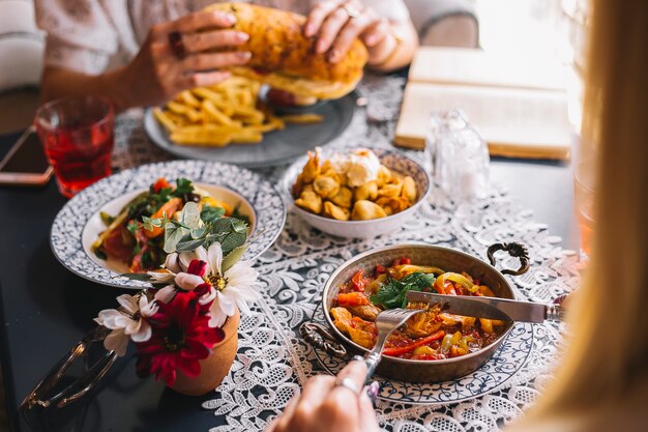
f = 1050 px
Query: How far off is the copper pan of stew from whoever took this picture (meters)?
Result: approximately 1.02 m
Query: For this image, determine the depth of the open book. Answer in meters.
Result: approximately 1.49 m
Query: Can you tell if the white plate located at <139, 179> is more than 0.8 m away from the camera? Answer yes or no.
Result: yes
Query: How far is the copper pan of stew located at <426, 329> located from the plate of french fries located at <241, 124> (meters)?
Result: approximately 0.55 m
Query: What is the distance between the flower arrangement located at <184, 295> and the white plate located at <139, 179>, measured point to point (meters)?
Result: approximately 0.40 m
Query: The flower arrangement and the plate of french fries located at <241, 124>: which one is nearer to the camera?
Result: the flower arrangement
